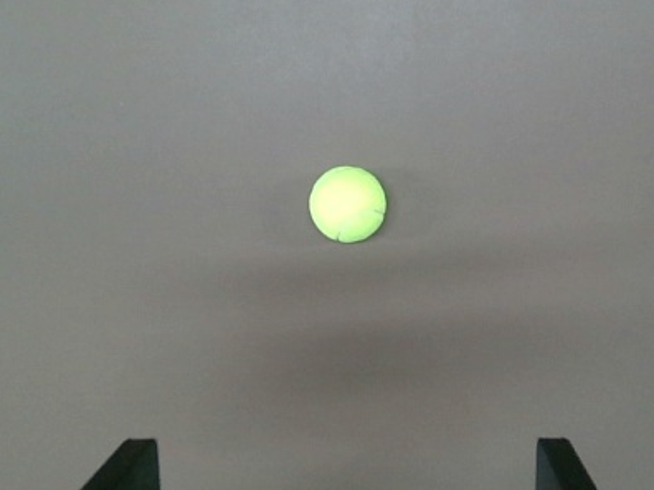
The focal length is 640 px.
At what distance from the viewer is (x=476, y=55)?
55.2cm

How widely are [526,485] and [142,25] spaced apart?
0.57 meters

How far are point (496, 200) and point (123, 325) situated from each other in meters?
0.37

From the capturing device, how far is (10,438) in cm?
67.6

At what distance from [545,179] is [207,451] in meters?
0.42

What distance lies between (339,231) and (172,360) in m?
0.22

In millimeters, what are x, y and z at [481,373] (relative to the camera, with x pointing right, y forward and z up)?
(149, 611, -123)

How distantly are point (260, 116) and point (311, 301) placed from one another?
0.18 metres

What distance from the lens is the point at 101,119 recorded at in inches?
23.68

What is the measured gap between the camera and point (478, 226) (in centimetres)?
58.3

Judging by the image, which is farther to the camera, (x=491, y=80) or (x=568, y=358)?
(x=568, y=358)

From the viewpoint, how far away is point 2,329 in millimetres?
654

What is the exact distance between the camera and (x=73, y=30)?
587 millimetres

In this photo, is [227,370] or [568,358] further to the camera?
[227,370]

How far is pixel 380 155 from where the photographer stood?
1.905 feet

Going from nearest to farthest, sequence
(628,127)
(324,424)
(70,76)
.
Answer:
(628,127), (70,76), (324,424)

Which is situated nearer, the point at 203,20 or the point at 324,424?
the point at 203,20

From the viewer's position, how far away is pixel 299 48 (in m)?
0.57

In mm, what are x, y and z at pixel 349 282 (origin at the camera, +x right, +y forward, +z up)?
(22, 608, -35)

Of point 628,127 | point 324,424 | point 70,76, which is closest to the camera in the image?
point 628,127

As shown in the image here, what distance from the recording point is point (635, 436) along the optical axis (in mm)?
607

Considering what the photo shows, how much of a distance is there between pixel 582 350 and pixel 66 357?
497 mm

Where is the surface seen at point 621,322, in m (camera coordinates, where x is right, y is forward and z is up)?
(0.279, 0.586, -0.074)
